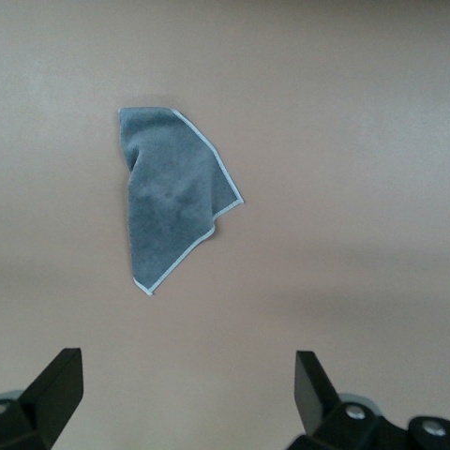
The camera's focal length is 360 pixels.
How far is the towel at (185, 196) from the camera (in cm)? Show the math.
Real span: about 16.9 cm
Edge pixels: (128, 202), (238, 192)
Apparent span = sqrt((238 - 128)^2 + (202 - 192)^2) = 110 px
Distance = focal length * real span / apparent span = 360 * 16.9 / 110 = 55.3 cm
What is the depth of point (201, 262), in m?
0.575
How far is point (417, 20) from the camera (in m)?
0.506
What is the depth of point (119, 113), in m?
0.532
